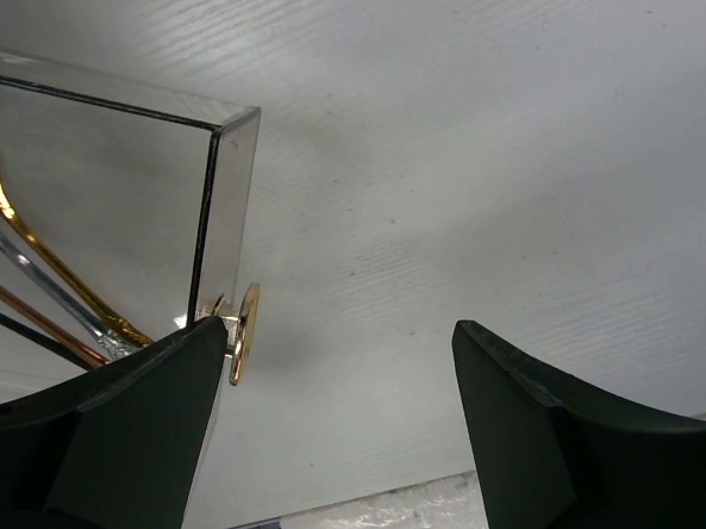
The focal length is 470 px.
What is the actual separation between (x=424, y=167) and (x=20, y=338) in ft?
0.937

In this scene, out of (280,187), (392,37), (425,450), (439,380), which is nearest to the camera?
(392,37)

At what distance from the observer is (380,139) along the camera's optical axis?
0.243m

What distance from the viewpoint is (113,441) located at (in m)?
0.083

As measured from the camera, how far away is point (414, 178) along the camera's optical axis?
0.250 m

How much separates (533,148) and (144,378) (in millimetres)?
216

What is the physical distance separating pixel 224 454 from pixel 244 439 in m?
0.023

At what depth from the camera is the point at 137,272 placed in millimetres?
282

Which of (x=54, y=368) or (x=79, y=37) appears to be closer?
(x=79, y=37)

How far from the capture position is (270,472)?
0.338 m

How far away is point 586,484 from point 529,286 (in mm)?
216

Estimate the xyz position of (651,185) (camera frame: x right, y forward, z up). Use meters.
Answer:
(0.157, 0.243, 0.042)

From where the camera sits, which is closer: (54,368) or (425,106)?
(425,106)

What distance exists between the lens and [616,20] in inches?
8.48

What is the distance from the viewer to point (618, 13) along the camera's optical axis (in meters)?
0.214

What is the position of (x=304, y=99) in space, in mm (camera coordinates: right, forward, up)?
(-25, 238, 84)

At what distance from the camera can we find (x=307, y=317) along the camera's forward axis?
287mm
